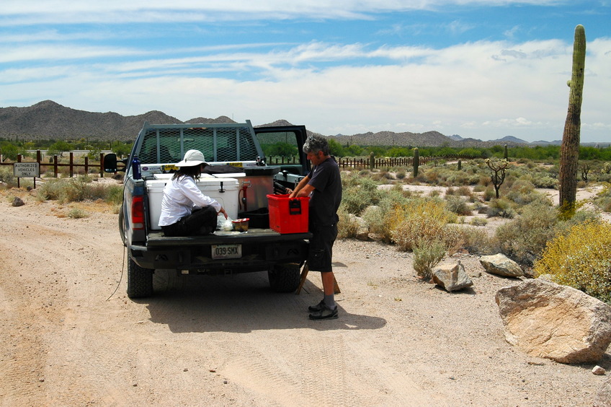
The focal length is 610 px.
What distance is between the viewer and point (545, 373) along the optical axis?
5234mm

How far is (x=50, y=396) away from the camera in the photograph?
459 cm

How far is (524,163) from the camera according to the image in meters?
63.0

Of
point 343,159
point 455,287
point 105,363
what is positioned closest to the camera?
point 105,363

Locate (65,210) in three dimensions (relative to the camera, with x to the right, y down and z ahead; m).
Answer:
(-6.93, 0.20, 17.59)

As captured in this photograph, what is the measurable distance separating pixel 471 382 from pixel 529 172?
4088 cm

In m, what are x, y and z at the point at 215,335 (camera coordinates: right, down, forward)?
(-0.91, 1.34, 6.21)

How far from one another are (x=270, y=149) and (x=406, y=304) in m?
3.75

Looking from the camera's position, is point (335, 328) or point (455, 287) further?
point (455, 287)

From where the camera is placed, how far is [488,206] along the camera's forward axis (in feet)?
74.7

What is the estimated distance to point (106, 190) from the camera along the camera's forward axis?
20938mm

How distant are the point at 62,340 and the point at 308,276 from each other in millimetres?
4190

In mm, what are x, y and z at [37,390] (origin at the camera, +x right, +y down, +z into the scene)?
(-2073, 1439, 4715)

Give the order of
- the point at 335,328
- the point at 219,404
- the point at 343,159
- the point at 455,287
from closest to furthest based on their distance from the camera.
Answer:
the point at 219,404 < the point at 335,328 < the point at 455,287 < the point at 343,159

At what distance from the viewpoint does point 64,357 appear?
17.9ft

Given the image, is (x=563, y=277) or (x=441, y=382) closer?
(x=441, y=382)

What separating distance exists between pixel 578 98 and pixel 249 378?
1183cm

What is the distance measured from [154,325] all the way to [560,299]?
4.12m

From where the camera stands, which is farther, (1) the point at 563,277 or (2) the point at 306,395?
(1) the point at 563,277

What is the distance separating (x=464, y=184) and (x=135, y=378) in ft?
104

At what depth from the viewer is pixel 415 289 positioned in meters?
8.43

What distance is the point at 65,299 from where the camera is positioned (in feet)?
24.8

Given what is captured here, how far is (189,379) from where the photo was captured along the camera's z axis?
4.98m
